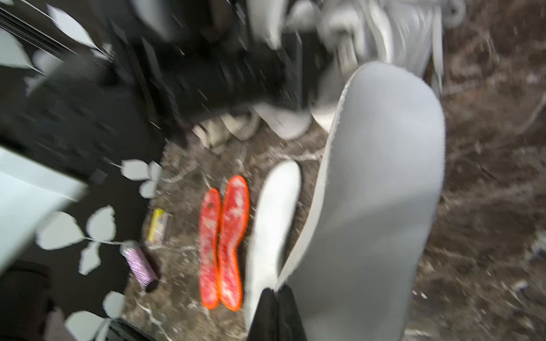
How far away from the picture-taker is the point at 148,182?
2.587ft

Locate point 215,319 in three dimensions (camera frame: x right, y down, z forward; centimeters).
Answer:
(-10.2, 24.9, 37.0)

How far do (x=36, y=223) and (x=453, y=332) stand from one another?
1.165ft

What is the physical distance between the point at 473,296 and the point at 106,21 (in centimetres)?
34.0

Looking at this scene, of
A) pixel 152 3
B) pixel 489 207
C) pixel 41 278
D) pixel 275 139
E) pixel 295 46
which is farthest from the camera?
pixel 275 139

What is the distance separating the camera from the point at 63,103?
0.121 metres

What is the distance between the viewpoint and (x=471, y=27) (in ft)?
0.877

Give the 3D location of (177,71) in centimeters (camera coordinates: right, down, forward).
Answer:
(-6.7, -6.5, 15.1)

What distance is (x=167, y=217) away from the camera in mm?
604

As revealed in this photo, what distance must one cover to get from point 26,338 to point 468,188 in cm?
49.9

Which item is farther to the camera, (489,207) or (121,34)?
(489,207)

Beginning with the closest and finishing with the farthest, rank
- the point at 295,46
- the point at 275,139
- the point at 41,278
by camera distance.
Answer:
the point at 295,46 → the point at 41,278 → the point at 275,139

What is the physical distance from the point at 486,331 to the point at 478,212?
9.6cm

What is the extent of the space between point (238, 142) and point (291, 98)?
1.054 feet

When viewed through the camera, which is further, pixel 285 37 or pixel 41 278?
pixel 41 278

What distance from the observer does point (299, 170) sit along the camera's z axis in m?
0.357

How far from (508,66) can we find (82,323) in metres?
1.007

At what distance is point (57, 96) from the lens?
0.119 metres

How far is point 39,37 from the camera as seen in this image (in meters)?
0.638

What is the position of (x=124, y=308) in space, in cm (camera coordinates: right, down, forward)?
(-43.0, 37.3, 59.7)

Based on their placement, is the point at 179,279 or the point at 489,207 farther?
the point at 179,279

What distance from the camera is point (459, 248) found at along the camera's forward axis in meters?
0.205

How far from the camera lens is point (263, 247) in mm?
334
